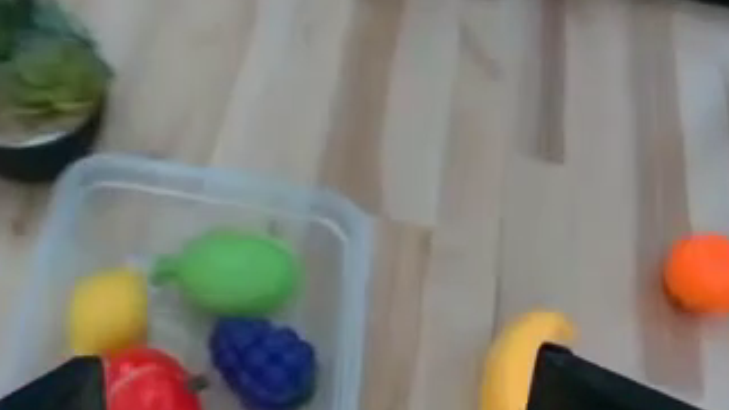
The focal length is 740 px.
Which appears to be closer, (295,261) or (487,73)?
(295,261)

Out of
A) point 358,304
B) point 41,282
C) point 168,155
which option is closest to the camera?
point 41,282

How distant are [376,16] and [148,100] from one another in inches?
7.97

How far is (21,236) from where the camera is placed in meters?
0.426

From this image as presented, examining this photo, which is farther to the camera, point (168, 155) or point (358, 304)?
point (168, 155)

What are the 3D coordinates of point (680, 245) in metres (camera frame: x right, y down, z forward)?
(0.198, 0.027, 0.504)

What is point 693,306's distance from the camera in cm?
49.7

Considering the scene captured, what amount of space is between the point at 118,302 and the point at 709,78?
0.511 metres

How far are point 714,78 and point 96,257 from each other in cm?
50.9

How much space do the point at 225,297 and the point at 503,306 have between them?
0.183 m

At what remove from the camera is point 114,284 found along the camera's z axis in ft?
1.233

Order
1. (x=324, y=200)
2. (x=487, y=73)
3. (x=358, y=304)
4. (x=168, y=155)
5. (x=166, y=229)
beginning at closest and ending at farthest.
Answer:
1. (x=358, y=304)
2. (x=324, y=200)
3. (x=166, y=229)
4. (x=168, y=155)
5. (x=487, y=73)

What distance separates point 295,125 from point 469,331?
0.610 ft

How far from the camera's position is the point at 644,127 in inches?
23.55

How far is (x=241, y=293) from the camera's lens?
39.7cm

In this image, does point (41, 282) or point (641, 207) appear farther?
point (641, 207)

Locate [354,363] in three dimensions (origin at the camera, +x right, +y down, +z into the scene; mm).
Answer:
(-6, 78, 360)

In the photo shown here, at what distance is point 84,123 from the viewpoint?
413mm

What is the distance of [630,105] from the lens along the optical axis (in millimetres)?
610

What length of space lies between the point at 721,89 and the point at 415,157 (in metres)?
0.276

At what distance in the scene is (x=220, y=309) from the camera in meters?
0.399

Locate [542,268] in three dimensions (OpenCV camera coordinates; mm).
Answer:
(113, 42, 502)

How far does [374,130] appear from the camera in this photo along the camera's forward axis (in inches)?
21.20
